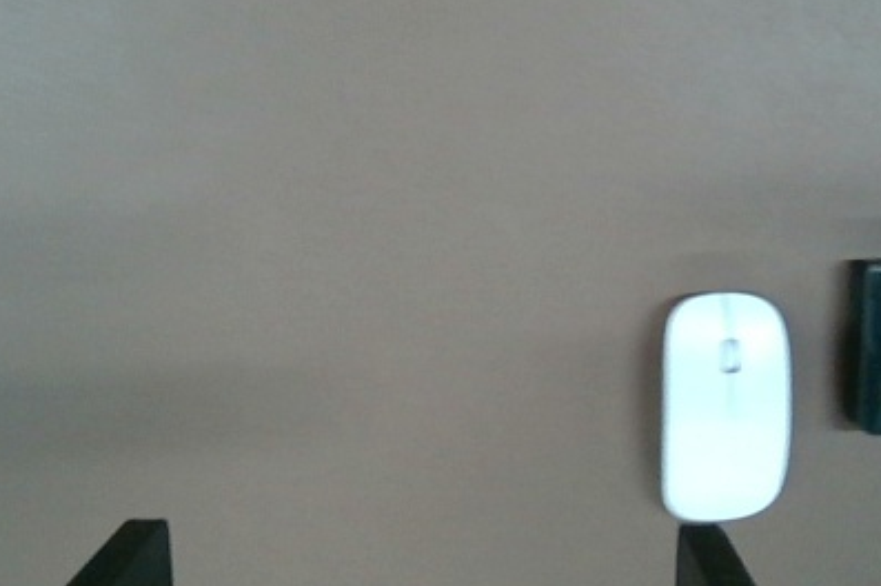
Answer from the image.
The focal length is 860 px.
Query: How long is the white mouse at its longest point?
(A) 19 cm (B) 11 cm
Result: (B)
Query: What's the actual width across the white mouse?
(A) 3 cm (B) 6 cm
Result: (B)
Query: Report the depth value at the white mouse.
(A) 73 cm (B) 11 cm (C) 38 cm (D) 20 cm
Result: (C)
